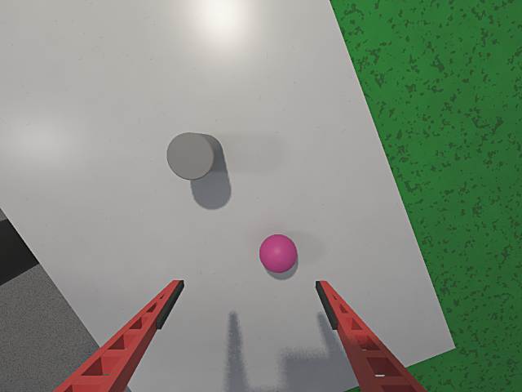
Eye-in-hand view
fingertips to the ball at (278, 253) along approach axis - 105 mm.
end effector tip to the cylinder at (194, 155) distance - 121 mm.
offset to the surface at (108, 149), gripper frame - Left by 161 mm, up by 84 mm and forward by 140 mm.
end effector line-up move for the surface at (271, 166) - Right by 19 mm and up by 65 mm.
